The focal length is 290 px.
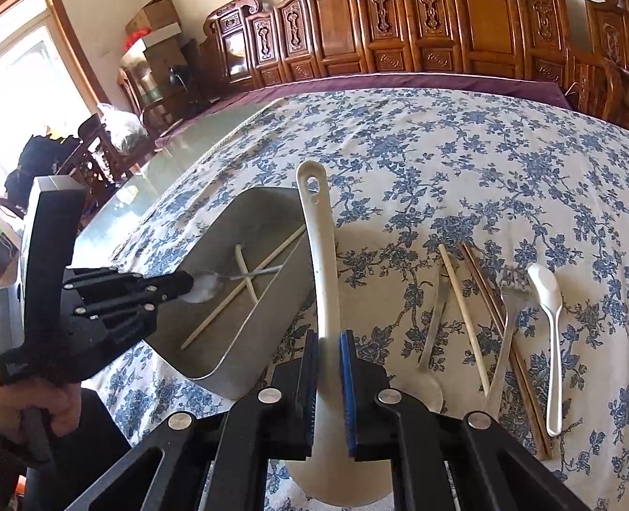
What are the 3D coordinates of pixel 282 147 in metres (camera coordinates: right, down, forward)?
(-0.062, -0.201, 0.513)

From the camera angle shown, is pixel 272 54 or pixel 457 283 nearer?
pixel 457 283

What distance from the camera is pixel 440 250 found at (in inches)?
10.01

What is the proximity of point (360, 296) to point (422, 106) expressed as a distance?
1.441ft

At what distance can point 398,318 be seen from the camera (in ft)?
0.754

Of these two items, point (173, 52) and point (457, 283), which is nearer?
point (457, 283)

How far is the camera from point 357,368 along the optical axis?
0.306 ft

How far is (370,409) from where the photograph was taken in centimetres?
7.5

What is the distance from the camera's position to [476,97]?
47.4 cm

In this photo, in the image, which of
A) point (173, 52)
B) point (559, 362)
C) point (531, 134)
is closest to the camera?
point (559, 362)

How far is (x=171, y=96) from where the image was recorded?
152.9 centimetres

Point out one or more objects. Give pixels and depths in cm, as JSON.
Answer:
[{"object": "cream chopstick", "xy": [464, 313], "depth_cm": 20.8}, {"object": "white spoon", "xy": [549, 309], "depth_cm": 17.5}, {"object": "white ladle", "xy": [319, 258], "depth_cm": 13.7}, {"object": "metal fork", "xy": [509, 323], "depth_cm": 18.6}]

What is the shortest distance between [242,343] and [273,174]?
0.319m

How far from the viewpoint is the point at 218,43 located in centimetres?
146.3

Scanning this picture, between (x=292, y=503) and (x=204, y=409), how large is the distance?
0.117 metres

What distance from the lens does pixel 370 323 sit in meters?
0.234

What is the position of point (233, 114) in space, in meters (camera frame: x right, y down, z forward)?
(-0.264, -0.454, 0.827)

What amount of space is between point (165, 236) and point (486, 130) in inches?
21.94
